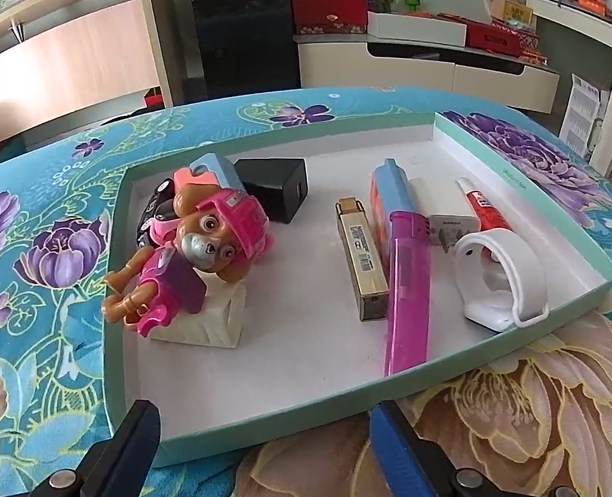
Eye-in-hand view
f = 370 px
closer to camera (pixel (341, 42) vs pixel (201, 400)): pixel (201, 400)
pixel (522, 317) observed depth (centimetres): 14
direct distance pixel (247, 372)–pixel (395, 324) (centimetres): 7
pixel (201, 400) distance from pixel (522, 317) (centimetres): 15
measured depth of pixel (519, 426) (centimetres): 14
